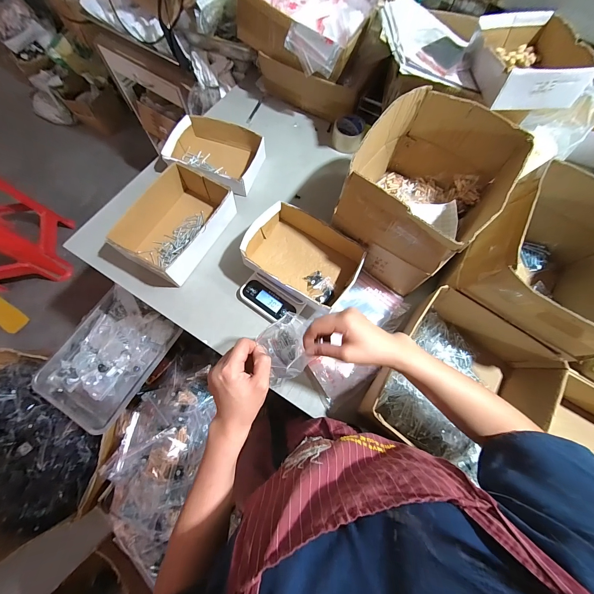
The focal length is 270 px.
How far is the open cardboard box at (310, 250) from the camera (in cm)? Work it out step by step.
Edge pixels: (249, 227), (349, 288)
Physical span ~ 26.9 cm
Span in the image = sqrt((349 - 249)**2 + (288 - 227)**2) = 117 px
Distance = focal length * physical span / span in the image = 270 * 26.9 / 117 = 62.1 cm
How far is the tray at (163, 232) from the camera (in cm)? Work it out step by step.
Edge pixels: (205, 177), (140, 265)
Physical span ~ 26.8 cm
Span in the image = sqrt((205 - 140)**2 + (265 - 177)**2) = 109 px
Distance = focal length * physical span / span in the image = 270 * 26.8 / 109 = 66.4 cm
